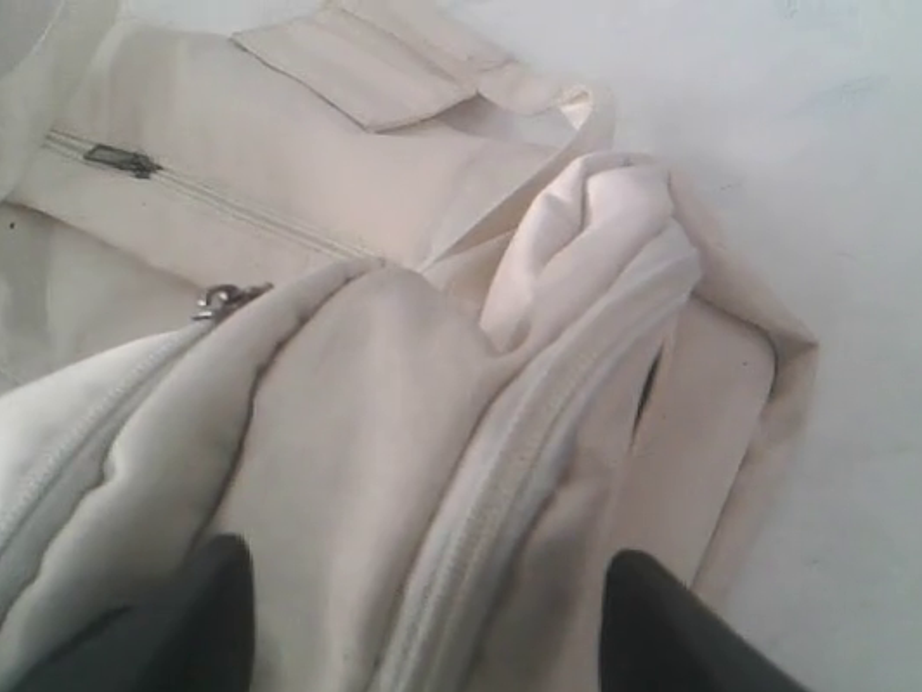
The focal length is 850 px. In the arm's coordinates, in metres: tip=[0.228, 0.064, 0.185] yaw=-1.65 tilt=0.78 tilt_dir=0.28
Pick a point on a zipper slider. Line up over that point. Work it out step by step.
Zipper slider: pixel (134, 163)
Where the gripper would land: (443, 612)
Offset right in the picture ≈ -0.170 m
Offset up in the picture ≈ 0.193 m
Picture right, in the arm's axes = (cos(yaw), sin(yaw)) = (cos(-1.65), sin(-1.65)) = (-0.079, -0.997)
Picture up, in the arm's axes = (-sin(yaw), cos(yaw)) = (0.997, -0.079)
Move = offset right × picture right + offset up × picture up = -0.170 × (-0.079, -0.997) + 0.193 × (0.997, -0.079) = (0.206, 0.154) m
Target = tip + move = (0.228, 0.064) + (0.206, 0.154) = (0.434, 0.218) m
Length of the move = √(0.206² + 0.154²) = 0.257 m
Lined up before the move (within 0.02 m)? 0.257 ≥ 0.02, so no
